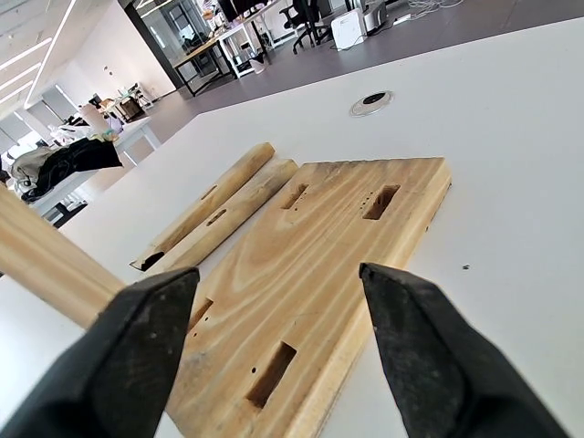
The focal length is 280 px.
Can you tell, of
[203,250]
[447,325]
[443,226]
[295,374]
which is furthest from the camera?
[203,250]

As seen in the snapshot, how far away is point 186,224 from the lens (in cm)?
34.8

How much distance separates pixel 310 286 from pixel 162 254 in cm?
23.1

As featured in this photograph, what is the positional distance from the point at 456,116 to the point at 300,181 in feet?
0.548

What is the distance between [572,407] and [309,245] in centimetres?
15.6

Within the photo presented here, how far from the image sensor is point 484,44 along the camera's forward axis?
33.4 cm

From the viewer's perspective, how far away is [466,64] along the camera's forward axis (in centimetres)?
32.6

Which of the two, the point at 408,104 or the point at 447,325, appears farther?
the point at 408,104

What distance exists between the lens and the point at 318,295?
0.170m

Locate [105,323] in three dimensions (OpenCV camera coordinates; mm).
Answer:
(-40, 18, 61)

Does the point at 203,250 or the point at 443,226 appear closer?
the point at 443,226

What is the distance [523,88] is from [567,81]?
0.032m

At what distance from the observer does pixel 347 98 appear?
428 millimetres

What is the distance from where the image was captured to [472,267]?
0.565 feet

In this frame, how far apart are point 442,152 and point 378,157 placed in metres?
0.062

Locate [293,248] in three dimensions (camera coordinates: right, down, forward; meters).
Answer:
(0.004, 0.005, 0.212)

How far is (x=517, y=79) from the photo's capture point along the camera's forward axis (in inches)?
10.47

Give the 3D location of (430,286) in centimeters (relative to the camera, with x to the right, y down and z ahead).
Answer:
(3.7, 1.2, 7.2)

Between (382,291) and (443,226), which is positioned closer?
(382,291)

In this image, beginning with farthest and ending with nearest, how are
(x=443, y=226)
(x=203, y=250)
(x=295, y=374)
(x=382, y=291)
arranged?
(x=203, y=250) > (x=443, y=226) > (x=295, y=374) > (x=382, y=291)

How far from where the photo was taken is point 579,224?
16.0cm

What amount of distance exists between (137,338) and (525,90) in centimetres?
35.3

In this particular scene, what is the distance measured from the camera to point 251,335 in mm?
175
